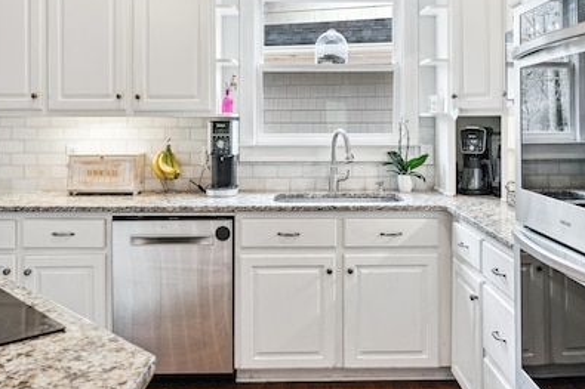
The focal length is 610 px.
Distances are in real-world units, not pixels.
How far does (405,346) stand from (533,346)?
1.20m

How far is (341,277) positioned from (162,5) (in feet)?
5.45

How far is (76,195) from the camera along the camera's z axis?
3.31 metres

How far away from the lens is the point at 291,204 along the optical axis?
2.91 metres

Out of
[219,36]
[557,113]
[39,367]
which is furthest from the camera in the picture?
[219,36]

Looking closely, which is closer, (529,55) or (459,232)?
(529,55)

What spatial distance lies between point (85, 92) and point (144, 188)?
640 mm

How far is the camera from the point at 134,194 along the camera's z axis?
129 inches

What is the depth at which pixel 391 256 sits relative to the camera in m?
2.92

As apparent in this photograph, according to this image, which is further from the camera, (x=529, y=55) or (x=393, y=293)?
(x=393, y=293)

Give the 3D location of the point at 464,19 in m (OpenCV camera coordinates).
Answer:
(0.87, -0.89, 3.00)

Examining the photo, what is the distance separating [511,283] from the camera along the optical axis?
6.82 ft

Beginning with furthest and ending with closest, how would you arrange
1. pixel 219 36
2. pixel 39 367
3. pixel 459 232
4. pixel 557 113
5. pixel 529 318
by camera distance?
pixel 219 36, pixel 459 232, pixel 529 318, pixel 557 113, pixel 39 367

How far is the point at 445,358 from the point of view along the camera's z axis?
295 cm

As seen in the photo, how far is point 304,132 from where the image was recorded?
3556 millimetres

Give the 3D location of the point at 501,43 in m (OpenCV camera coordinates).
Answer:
(1.04, -0.75, 2.94)

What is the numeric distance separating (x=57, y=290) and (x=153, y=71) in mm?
1180

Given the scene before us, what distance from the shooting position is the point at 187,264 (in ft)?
9.67

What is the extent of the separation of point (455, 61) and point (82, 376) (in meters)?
2.58

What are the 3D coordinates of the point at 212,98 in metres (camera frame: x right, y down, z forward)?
(-0.42, -0.50, 3.16)

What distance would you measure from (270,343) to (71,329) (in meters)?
1.94

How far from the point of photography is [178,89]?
3154mm
